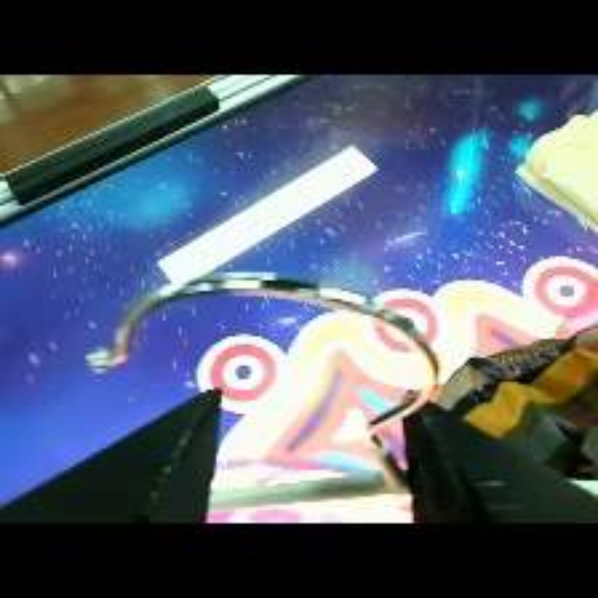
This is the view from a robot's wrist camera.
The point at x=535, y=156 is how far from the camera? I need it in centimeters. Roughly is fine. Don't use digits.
Seventy centimetres.
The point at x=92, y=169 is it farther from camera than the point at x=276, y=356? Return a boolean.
True
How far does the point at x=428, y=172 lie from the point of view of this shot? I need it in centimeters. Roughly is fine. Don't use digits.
Seventy-two centimetres.
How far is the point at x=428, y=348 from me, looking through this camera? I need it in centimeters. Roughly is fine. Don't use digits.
Fifty-eight centimetres.
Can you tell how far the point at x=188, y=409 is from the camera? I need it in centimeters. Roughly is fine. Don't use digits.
Fifteen centimetres.
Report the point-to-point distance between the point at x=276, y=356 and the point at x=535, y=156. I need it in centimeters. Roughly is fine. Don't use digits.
Thirty-seven centimetres.
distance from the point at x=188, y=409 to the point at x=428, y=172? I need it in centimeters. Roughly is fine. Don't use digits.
Sixty-three centimetres.
